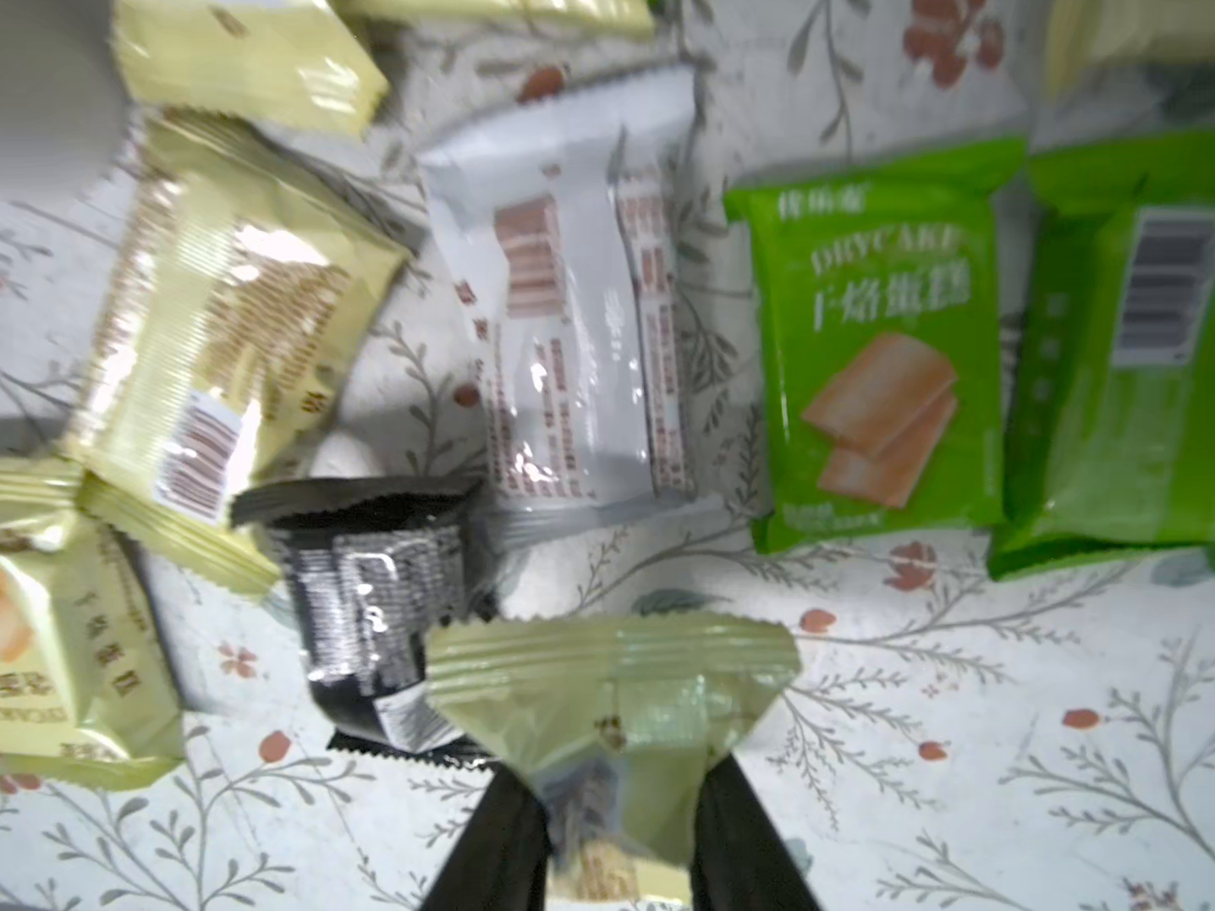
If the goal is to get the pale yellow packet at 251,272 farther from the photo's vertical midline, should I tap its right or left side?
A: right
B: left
A: right
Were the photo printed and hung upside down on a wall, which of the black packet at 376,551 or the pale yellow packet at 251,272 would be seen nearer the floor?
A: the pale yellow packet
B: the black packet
A: the pale yellow packet
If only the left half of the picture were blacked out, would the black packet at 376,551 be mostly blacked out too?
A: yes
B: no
A: yes
